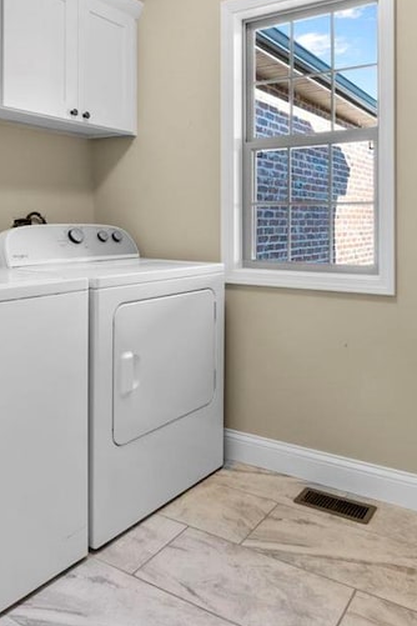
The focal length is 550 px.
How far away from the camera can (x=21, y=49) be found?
7.17 ft

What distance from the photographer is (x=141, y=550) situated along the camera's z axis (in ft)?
6.75

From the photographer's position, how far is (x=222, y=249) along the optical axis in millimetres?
2636

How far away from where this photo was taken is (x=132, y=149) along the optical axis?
288 centimetres

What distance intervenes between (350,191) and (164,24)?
1289mm

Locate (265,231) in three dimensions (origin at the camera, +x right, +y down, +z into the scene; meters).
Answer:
(0.28, -0.41, 2.69)

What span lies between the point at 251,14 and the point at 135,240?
1277 mm

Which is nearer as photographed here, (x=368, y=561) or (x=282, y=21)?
(x=368, y=561)

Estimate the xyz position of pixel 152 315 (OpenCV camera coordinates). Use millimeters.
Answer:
(-210, -4, 2155)

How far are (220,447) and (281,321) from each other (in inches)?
25.6

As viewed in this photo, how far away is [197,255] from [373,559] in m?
1.46

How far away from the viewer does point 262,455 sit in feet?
8.76

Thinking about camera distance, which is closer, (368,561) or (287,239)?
(368,561)

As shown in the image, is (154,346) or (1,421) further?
(154,346)

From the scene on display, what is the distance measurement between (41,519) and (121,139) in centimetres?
190

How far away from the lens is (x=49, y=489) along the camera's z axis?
1847 millimetres

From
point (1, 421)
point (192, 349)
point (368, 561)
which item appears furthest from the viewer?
point (192, 349)

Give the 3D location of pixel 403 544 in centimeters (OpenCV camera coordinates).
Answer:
(69, 79, 207)

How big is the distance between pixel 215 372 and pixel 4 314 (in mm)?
1154

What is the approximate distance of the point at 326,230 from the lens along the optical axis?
252 centimetres

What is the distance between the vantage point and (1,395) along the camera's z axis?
1660 mm

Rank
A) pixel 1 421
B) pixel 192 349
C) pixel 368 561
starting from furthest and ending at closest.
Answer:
pixel 192 349, pixel 368 561, pixel 1 421

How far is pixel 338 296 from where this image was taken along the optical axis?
7.75 feet
